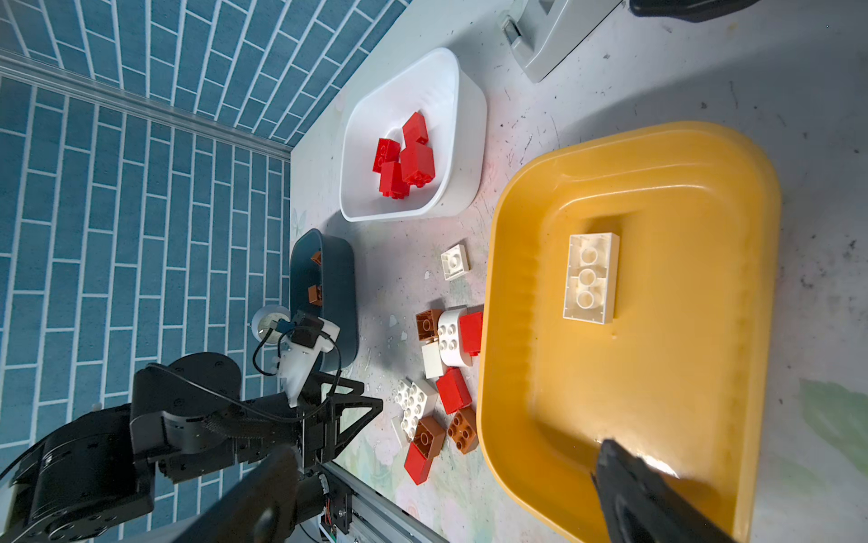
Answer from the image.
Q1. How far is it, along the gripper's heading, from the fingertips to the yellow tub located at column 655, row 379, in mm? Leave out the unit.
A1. 106

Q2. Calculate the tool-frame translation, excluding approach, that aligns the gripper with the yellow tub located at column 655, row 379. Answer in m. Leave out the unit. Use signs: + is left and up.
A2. (-0.158, -0.071)

